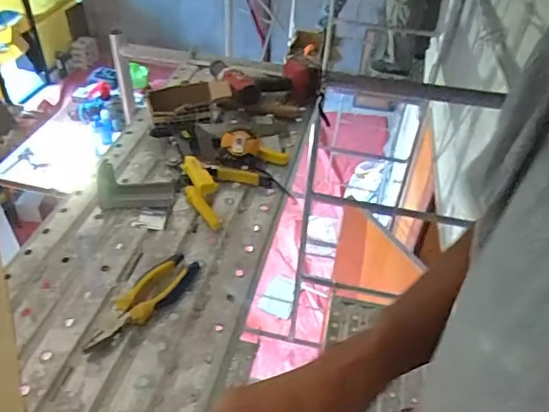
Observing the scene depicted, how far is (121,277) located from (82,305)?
7.0cm

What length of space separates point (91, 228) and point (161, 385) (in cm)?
32.0

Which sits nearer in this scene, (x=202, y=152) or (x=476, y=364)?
(x=476, y=364)

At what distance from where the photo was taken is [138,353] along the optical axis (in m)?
0.64

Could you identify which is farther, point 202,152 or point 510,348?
point 202,152

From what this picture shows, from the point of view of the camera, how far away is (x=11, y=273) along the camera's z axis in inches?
28.32

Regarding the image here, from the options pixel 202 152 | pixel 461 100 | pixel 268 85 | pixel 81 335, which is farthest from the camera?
pixel 461 100

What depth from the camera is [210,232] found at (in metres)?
0.81

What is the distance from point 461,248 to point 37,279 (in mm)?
587

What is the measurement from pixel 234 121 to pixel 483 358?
83.8 cm

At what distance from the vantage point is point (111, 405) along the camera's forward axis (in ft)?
1.94

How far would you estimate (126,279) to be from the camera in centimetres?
73.0

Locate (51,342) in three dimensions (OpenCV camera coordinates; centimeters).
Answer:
(-29.9, 18.4, 64.3)

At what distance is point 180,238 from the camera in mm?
794

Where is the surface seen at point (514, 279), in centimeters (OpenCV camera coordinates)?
(12.7, 3.9, 26.5)

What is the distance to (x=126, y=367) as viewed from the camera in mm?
638

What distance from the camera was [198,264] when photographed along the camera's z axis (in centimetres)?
76.0

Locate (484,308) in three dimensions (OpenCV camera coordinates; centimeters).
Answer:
(11.7, 5.7, 27.9)

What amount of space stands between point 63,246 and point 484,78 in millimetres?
1919

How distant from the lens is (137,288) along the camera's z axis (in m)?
0.70

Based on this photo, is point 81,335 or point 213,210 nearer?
point 81,335

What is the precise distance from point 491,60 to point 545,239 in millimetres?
2132

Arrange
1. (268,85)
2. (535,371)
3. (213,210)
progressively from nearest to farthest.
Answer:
1. (535,371)
2. (213,210)
3. (268,85)
